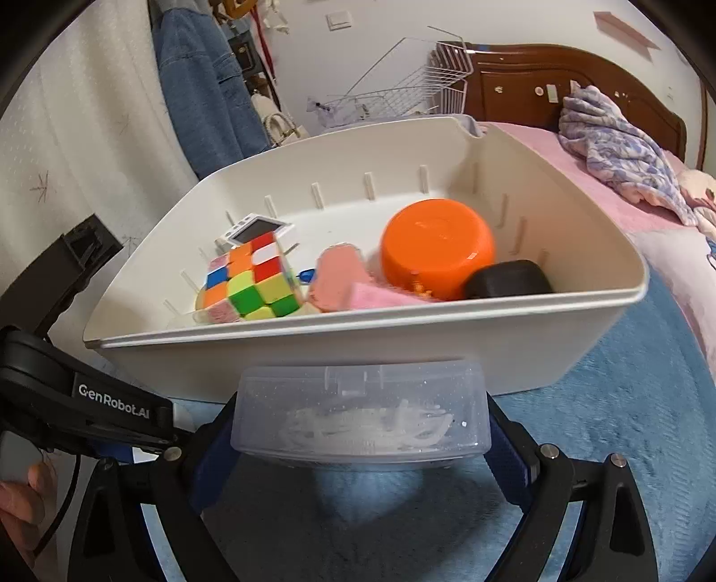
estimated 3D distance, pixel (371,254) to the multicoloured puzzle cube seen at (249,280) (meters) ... 0.11
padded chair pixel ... not in view
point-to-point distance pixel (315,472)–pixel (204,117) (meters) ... 0.70
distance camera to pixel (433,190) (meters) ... 0.27
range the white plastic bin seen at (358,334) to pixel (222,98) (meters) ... 0.71
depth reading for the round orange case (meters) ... 0.15
